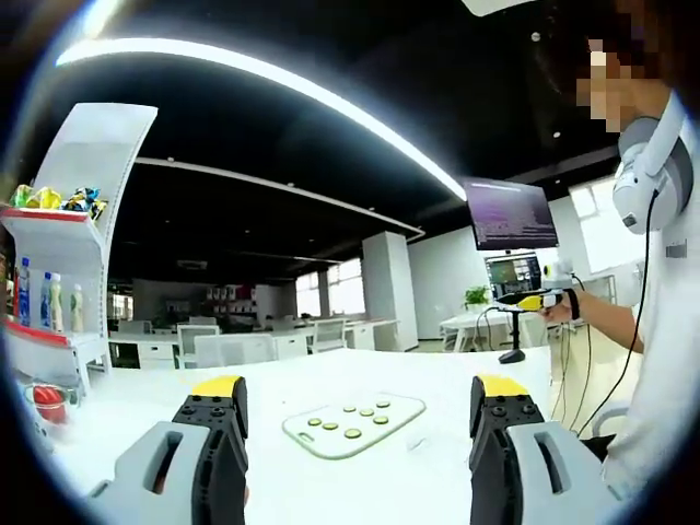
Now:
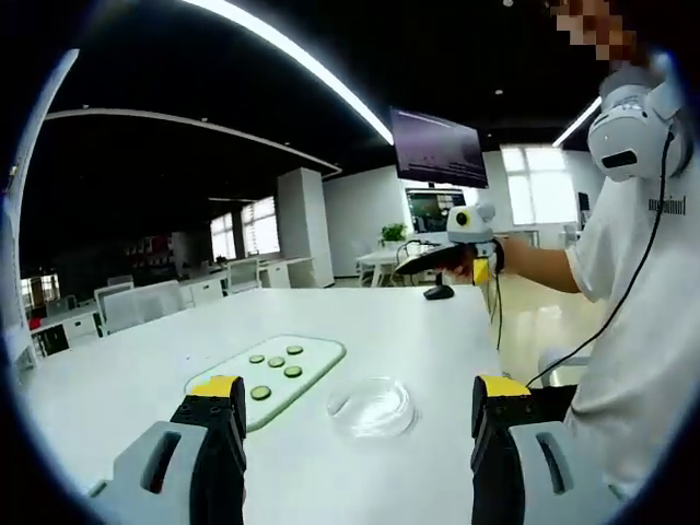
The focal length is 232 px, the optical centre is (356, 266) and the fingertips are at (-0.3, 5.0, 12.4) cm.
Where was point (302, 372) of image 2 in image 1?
[388, 421]
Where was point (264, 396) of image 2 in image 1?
[354, 436]
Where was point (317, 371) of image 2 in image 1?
[401, 421]
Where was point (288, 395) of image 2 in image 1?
[375, 437]
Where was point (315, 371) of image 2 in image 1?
[399, 420]
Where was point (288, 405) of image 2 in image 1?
[373, 443]
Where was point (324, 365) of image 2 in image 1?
[407, 417]
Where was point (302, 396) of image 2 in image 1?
[386, 438]
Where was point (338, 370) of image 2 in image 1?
[419, 421]
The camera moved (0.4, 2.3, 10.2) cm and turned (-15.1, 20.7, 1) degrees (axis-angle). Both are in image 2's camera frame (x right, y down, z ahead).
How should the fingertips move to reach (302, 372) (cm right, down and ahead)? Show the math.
In image 1: (388, 421)
Lens distortion: too large to triangulate
Depth: about 34.2 cm
Right of the camera: about -8.8 cm
Down from the camera: about 17.2 cm
From the fingertips = (right, down, depth) - fingertips = (-8.8, 17.2, 34.2) - (-0.3, 5.0, 12.4) = (-8.5, 12.2, 21.8) cm
Between the fingers? no
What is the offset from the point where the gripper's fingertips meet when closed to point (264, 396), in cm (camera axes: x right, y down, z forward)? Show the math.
In image 1: (354, 436)
Lens distortion: too large to triangulate
Depth: about 26.9 cm
Right of the camera: about -13.0 cm
Down from the camera: about 18.2 cm
From the fingertips = (right, down, depth) - fingertips = (-13.0, 18.2, 26.9) - (-0.3, 5.0, 12.4) = (-12.7, 13.2, 14.5) cm
Between the fingers? no
